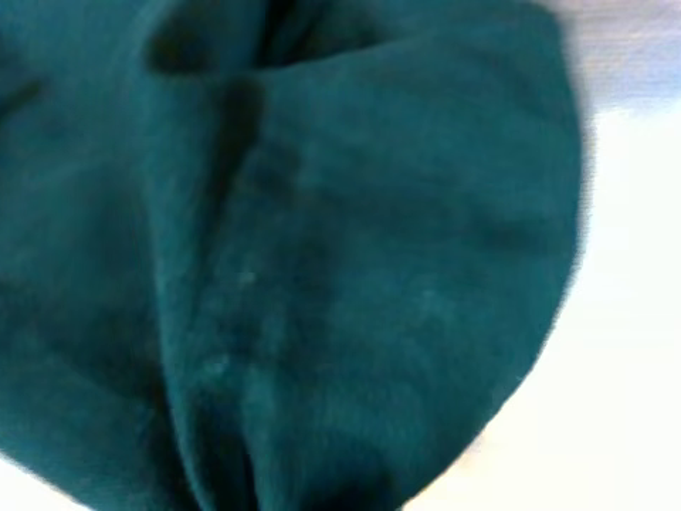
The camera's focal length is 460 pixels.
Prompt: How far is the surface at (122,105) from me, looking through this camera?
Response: Close to 24.2 cm.

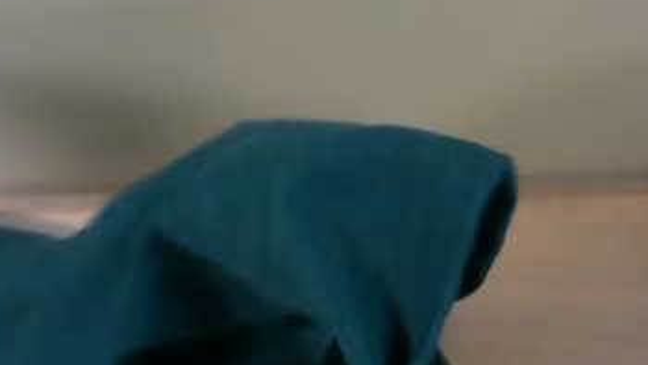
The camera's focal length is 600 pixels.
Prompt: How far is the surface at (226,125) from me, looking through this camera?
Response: Close to 44.3 cm.

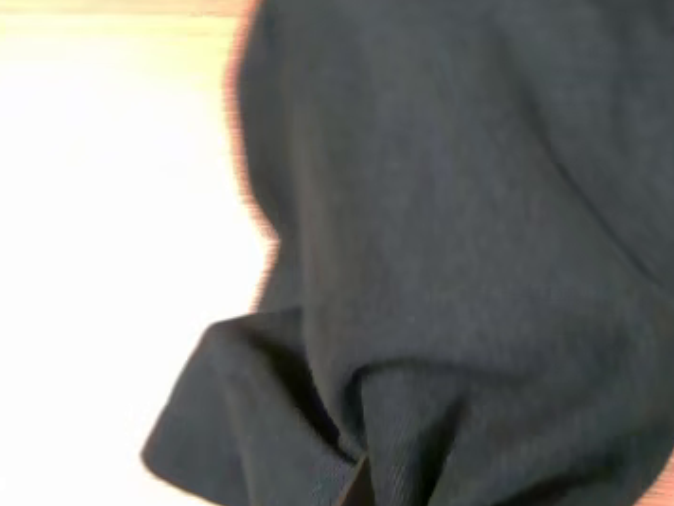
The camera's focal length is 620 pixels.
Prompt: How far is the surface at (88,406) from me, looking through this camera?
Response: Close to 34.0 cm.

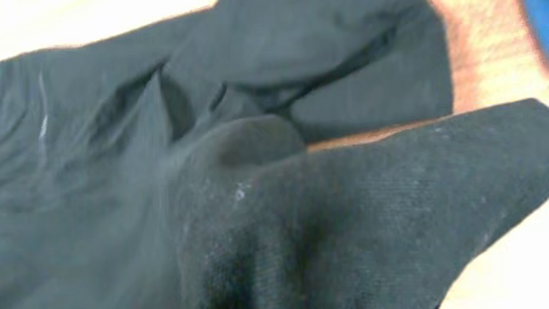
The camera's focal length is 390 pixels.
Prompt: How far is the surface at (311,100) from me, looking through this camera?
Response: Close to 33.9 cm.

